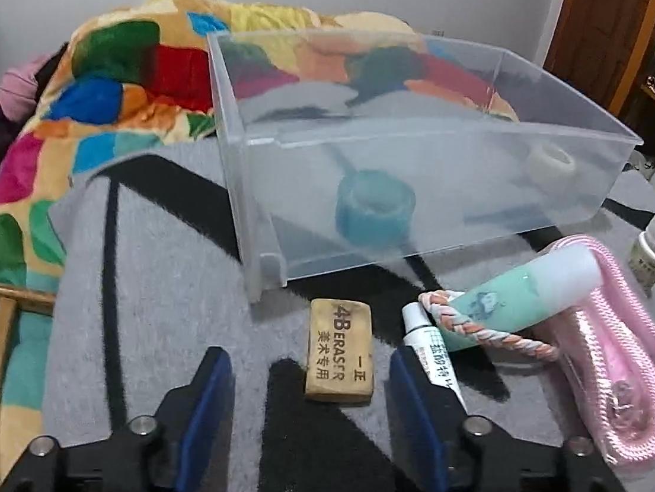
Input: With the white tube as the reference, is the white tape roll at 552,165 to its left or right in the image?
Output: right
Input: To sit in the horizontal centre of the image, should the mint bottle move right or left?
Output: left
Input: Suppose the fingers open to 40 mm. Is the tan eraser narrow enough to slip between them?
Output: yes
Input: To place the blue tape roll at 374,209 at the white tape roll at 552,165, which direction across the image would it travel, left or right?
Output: right
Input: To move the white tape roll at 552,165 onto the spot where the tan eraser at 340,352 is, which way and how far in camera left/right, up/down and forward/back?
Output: 110 mm left, 81 mm down, 20 mm back
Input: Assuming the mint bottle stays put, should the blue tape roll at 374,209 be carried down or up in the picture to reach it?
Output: down
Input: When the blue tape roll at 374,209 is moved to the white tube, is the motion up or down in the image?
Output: down
